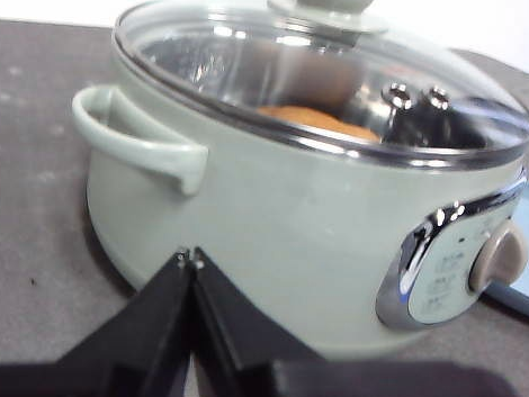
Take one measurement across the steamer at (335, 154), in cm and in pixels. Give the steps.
Real span ≈ 26.4 cm
Opposite edges: (93, 225), (519, 102)
Apparent span = √((519 − 93)² + (225 − 102)²) = 443 px
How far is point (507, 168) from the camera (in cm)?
24.1
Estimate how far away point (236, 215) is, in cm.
22.6
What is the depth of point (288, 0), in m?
0.29
